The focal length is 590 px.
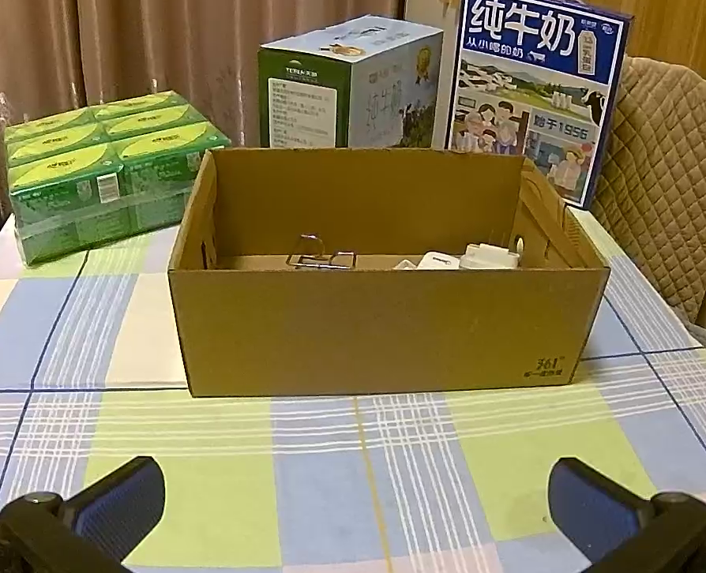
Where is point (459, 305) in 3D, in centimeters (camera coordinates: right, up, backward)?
(7.9, -1.3, -43.3)

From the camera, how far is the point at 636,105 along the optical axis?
82.4cm

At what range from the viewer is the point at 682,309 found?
1029 millimetres

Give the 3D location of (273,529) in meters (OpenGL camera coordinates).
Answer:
(-0.055, -0.166, -0.377)

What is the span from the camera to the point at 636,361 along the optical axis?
53.3 centimetres

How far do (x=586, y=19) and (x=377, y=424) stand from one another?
55.6 centimetres

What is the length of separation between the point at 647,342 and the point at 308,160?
0.396 metres

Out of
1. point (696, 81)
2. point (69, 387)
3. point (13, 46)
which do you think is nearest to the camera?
point (69, 387)

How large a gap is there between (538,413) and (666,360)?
0.176 meters

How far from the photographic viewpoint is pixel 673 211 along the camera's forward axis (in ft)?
3.038

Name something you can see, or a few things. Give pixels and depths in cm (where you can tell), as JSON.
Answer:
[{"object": "upright blue milk carton box", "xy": [539, 84], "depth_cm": 72.6}, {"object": "bent wire clip", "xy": [322, 252]}]

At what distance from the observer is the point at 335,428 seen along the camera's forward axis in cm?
45.8

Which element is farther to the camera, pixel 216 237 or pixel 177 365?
pixel 216 237

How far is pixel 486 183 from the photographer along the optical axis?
1.998 ft

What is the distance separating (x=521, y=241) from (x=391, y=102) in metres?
0.241

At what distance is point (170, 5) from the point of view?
1.417 m

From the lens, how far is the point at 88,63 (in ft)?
4.520

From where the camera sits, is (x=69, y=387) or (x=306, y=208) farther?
(x=306, y=208)
